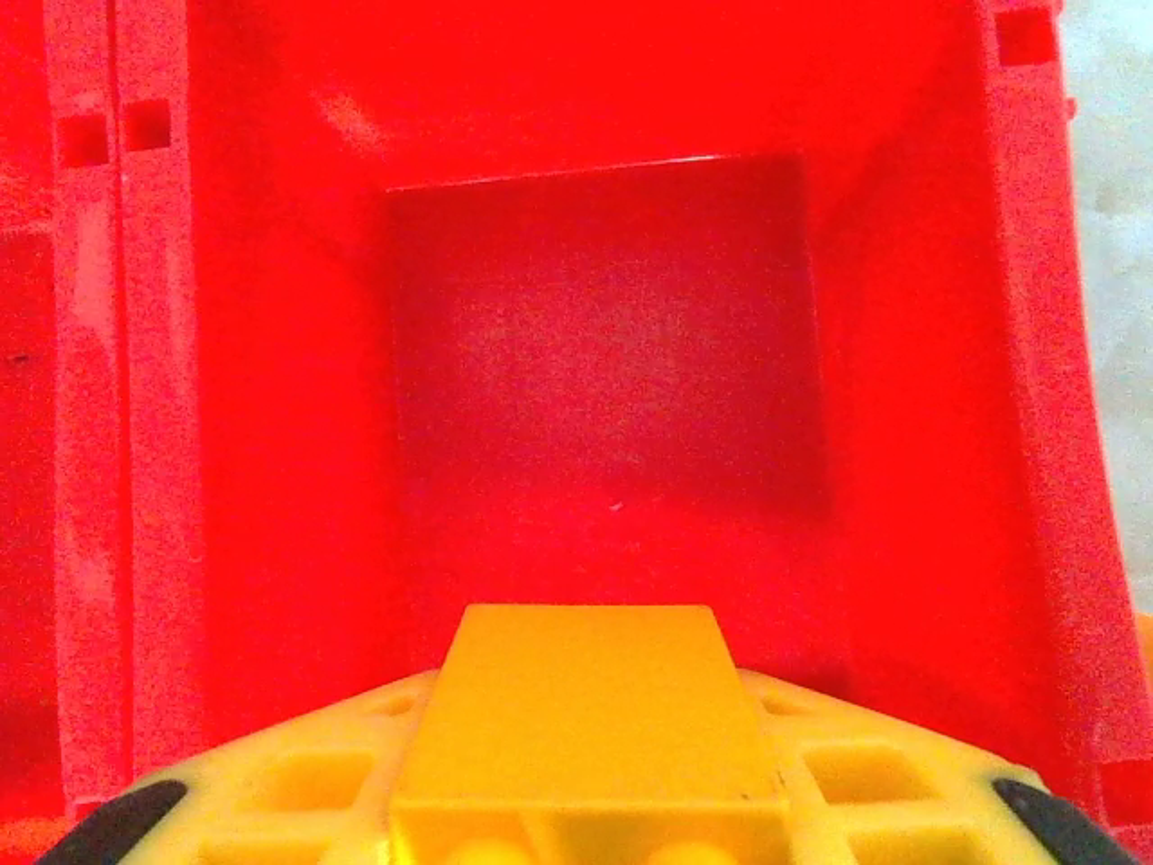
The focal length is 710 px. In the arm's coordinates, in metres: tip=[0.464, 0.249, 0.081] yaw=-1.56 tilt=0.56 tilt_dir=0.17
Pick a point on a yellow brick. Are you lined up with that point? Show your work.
Yellow brick: at (586, 692)
Spot straight below the gripper: (581, 708)
Error right in the picture ≈ 0.003 m
Error up in the picture ≈ 0.007 m
Picture right, in the arm's axes = (cos(yaw), sin(yaw)) = (cos(-1.56), sin(-1.56)) = (0.011, -1.000)
Picture up, in the arm's axes = (-sin(yaw), cos(yaw)) = (1.000, 0.011)
Move = error right × picture right + error up × picture up = 0.003 × (0.011, -1.000) + 0.007 × (1.000, 0.011) = (0.007, -0.003) m
Goal = tip + move = (0.464, 0.249) + (0.007, -0.003) = (0.471, 0.246) m
Length of the move = √(0.007² + (-0.003)²) = 0.008 m
Lined up (within 0.02 m)? 0.008 < 0.02, so yes
